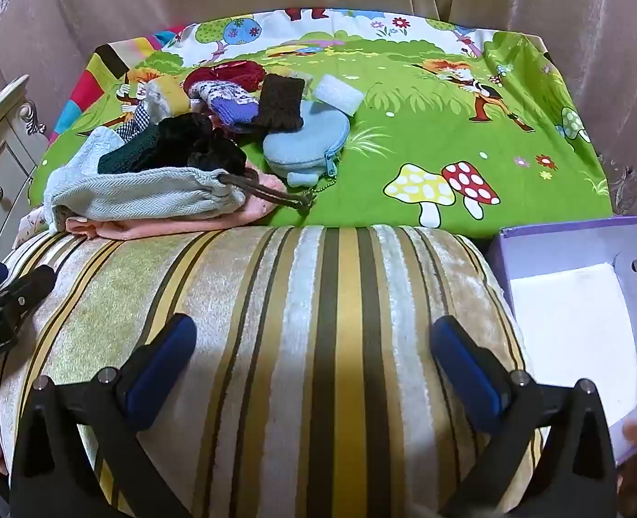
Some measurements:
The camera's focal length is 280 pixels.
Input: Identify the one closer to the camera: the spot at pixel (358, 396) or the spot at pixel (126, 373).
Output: the spot at pixel (126, 373)
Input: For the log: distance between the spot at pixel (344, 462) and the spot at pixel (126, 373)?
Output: 7.4 cm
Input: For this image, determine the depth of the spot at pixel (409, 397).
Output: 9.1 cm
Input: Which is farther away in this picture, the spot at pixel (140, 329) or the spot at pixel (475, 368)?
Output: the spot at pixel (140, 329)
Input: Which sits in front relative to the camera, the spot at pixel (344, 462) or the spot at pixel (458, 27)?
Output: the spot at pixel (344, 462)
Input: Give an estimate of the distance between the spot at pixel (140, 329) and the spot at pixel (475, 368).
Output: 13.4 cm
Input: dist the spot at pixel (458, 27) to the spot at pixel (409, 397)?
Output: 79.9 cm
